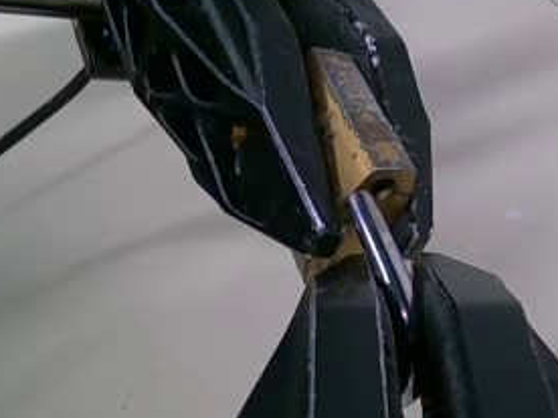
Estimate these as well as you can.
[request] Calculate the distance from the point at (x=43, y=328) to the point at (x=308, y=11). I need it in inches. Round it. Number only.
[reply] 7
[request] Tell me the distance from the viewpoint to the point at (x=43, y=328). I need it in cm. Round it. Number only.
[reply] 27
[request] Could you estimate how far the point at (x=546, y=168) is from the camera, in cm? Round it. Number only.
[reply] 30
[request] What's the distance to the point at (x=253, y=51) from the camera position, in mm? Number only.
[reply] 111
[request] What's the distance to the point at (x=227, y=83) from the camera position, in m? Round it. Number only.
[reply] 0.11
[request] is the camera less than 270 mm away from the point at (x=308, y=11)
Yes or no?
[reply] Yes
